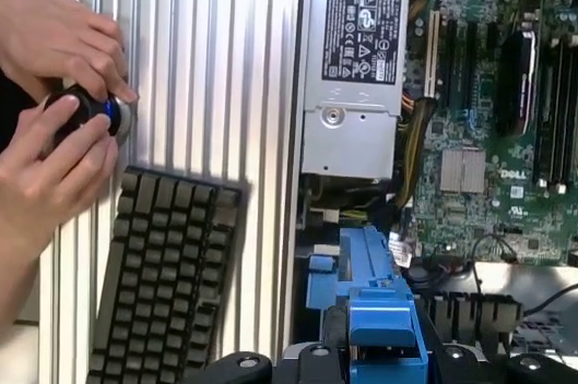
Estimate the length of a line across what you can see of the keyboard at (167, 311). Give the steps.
True size ≈ 11.8 cm
Endpoints: (102, 299), (216, 321)
Size in pixels = sqrt((216 - 102)^2 + (321 - 299)^2) = 116 px
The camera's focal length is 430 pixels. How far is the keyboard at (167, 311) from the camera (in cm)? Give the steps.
Distance from the camera = focal length * true size / size in pixels = 430 * 11.8 / 116 = 43.7 cm
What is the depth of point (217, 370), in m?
0.10
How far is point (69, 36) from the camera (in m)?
0.41
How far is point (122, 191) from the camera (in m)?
0.44
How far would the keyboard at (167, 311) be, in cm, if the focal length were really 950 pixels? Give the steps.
Distance from the camera = focal length * true size / size in pixels = 950 * 11.8 / 116 = 96.6 cm
